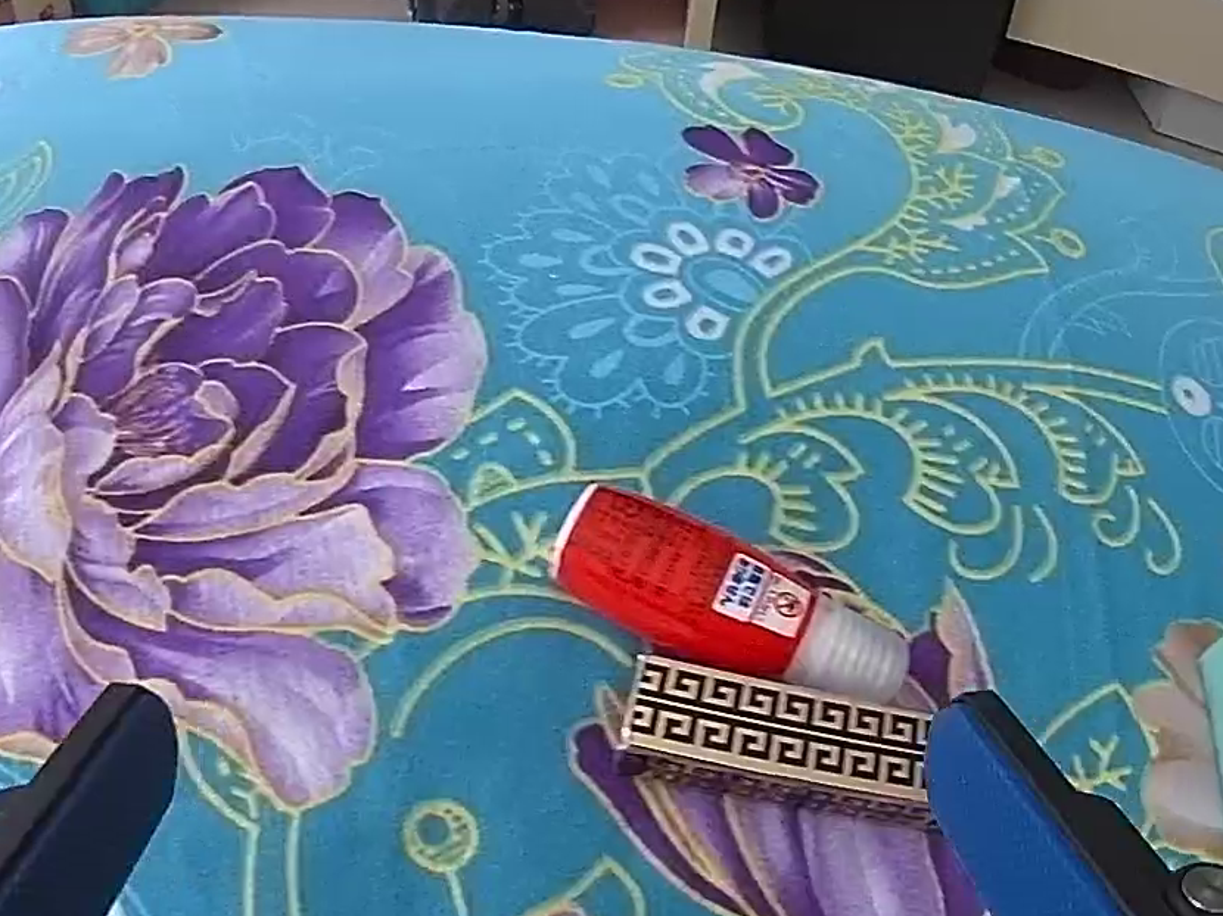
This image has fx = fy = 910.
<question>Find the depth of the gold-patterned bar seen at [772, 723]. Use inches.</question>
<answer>Its depth is about 6.3 in.</answer>
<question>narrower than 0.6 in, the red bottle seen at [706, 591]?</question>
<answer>nope</answer>
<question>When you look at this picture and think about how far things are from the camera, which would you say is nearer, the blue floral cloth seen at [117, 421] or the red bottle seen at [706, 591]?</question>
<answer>It's the red bottle.</answer>
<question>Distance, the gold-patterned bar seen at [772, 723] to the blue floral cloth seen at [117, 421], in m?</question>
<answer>Straight line: 0.172 m.</answer>
